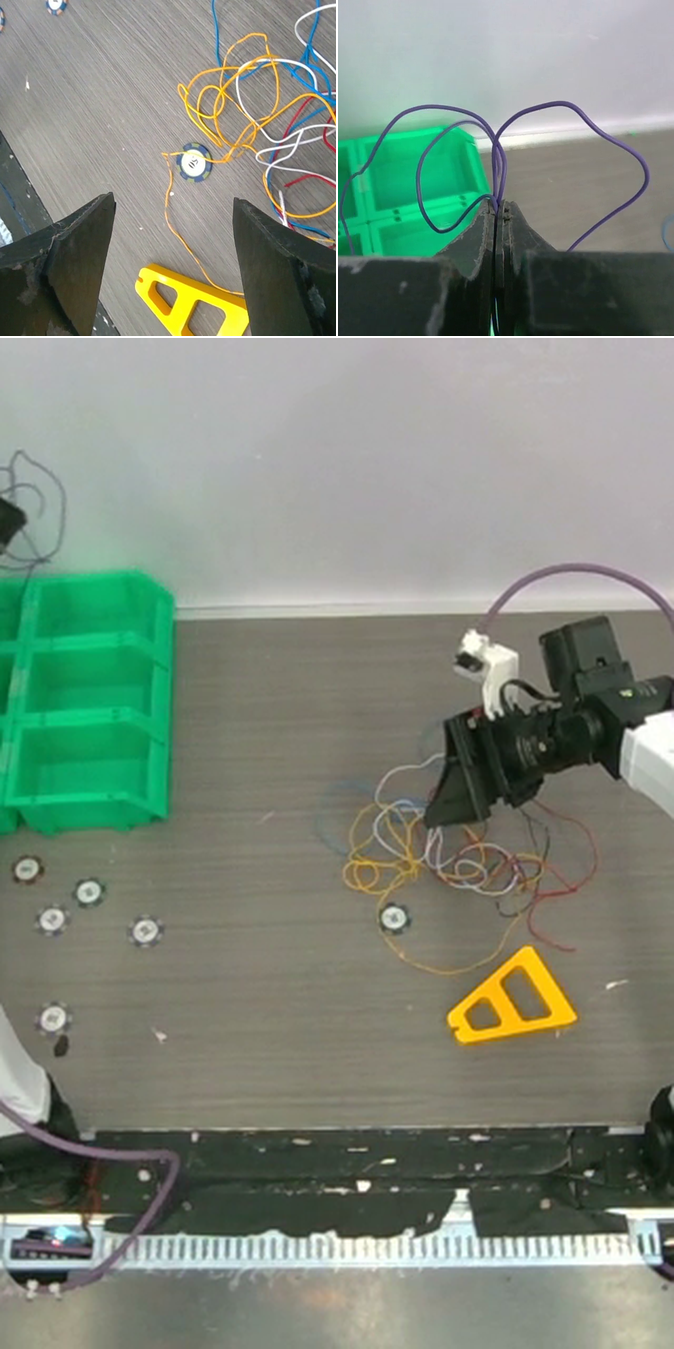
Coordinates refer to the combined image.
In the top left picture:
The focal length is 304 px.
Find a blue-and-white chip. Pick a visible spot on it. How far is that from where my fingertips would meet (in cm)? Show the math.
Where the fingertips would meet: at (171, 203), depth ≈ 14.9 cm
Blue-and-white chip: at (193, 163), depth ≈ 30.7 cm
Forward = object depth - fingertip depth = 30.7 - 14.9 = 15.8 cm
Right of the fingertips ≈ 1.9 cm
Down from the fingertips ≈ -2.2 cm
Straight-line distance = √(forward² + right² + down²) = √(15.8² + 1.9² + (-2.2)²) = 16.1 cm
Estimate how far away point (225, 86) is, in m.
0.280
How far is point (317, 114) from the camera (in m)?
0.247
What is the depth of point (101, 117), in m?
0.368
